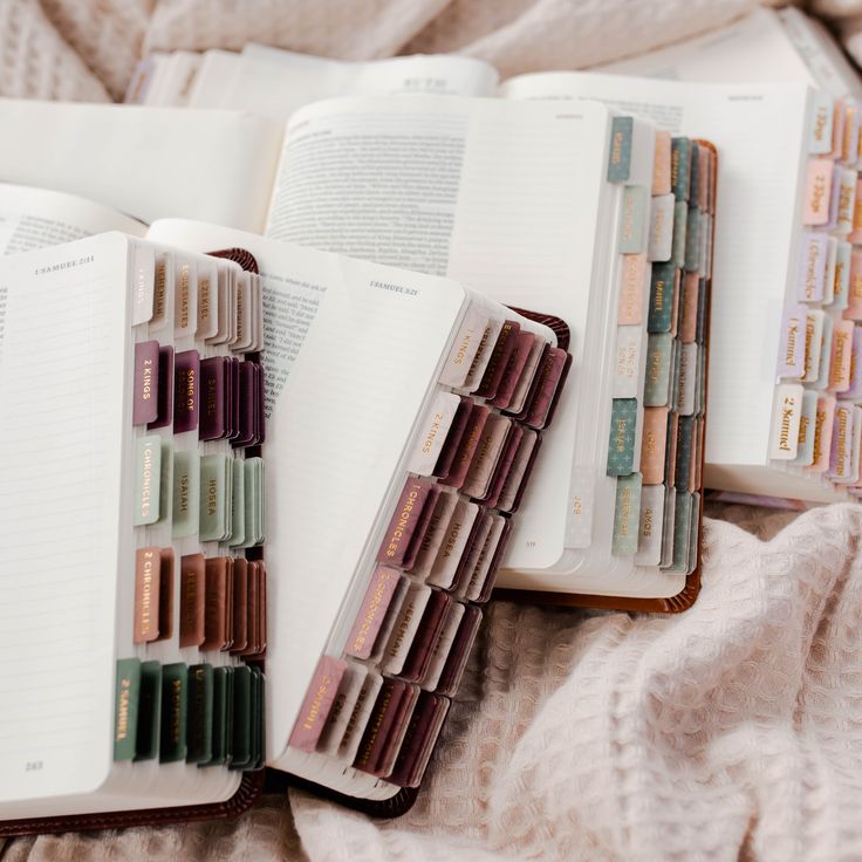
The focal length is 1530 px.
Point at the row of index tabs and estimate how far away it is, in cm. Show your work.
Location: (433, 553)
Edge pixels: (353, 767), (525, 321)
Apparent span = √((525 - 353)² + (767 - 321)²) = 478 px
Actual span ≈ 18.6 cm
Depth = focal length · actual span / apparent span = 1530 · 18.6 / 478 = 59.5 cm
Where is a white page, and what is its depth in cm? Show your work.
Location: (333, 431)
Edge pixels: (276, 764), (347, 262)
Apparent span = √((347 - 276)² + (764 - 262)²) = 507 px
Actual span ≈ 20.1 cm
Depth = focal length · actual span / apparent span = 1530 · 20.1 / 507 = 60.7 cm
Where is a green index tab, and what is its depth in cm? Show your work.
Location: (241, 718)
Edge pixels: (241, 768), (243, 666)
Apparent span = √((243 - 241)² + (768 - 666)²) = 102 px
Actual span ≈ 3.8 cm
Depth = focal length · actual span / apparent span = 1530 · 3.8 / 102 = 57.0 cm
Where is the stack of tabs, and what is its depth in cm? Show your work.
Location: (195, 518)
Edge pixels: (191, 764), (195, 254)
Apparent span = √((195 - 191)² + (764 - 254)²) = 510 px
Actual span ≈ 19.3 cm
Depth = focal length · actual span / apparent span = 1530 · 19.3 / 510 = 57.9 cm
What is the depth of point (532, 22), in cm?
79.3
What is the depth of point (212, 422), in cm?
59.8
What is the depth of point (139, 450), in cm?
57.3
